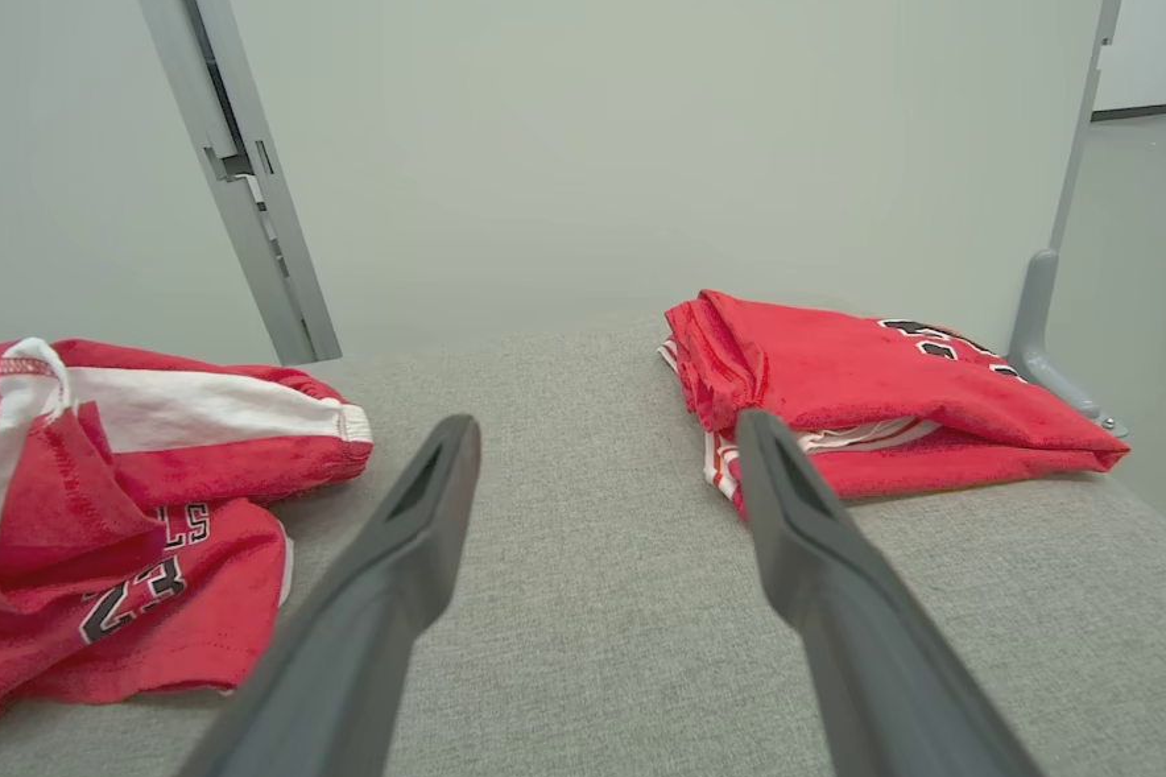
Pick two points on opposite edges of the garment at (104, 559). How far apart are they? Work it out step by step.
Actual span ~ 14.4 cm
Edges: (77, 341), (122, 697)
Span in pixels = sqrt((122 - 77)**2 + (697 - 341)**2) = 359 px
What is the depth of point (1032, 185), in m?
0.842
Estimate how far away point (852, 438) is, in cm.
31.2
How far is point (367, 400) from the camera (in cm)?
43.0
